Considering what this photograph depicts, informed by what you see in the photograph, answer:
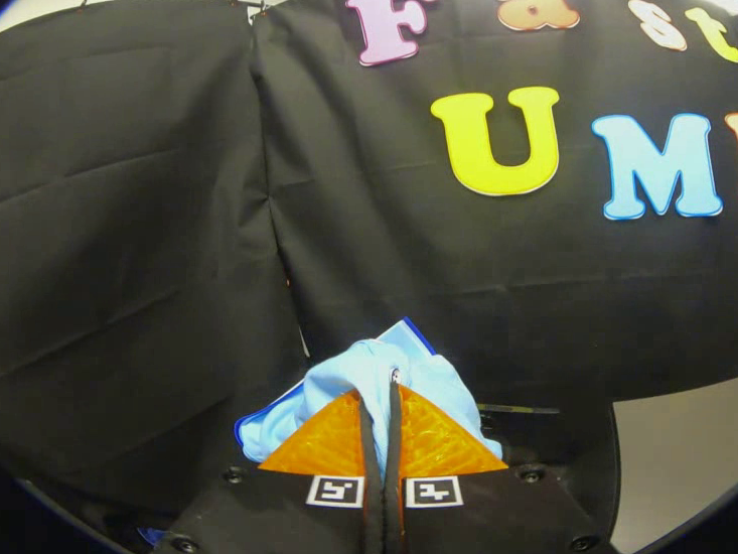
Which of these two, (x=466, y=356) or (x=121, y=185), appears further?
(x=466, y=356)

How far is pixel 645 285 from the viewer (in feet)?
2.076

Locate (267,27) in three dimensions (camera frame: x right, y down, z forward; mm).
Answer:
(-323, -823, 632)

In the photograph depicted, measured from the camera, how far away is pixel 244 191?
2.464 feet

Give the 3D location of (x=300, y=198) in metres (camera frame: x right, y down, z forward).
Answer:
(-0.177, -0.225, 0.793)

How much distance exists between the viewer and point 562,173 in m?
0.651

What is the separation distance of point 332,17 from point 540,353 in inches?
49.73

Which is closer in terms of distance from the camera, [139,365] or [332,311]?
[139,365]

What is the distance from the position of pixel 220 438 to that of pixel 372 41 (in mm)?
1308

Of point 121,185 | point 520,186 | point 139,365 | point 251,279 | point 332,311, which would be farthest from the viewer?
point 332,311

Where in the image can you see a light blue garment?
(380, 375)

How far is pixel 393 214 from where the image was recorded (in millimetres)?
803

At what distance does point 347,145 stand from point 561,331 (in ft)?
2.689

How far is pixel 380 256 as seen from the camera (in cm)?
83.9

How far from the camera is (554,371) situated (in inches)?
32.63

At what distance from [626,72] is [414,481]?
956mm

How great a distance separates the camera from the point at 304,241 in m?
0.828

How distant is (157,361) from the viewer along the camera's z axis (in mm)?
619

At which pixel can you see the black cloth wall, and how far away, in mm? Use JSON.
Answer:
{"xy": [138, 214], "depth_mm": 563}
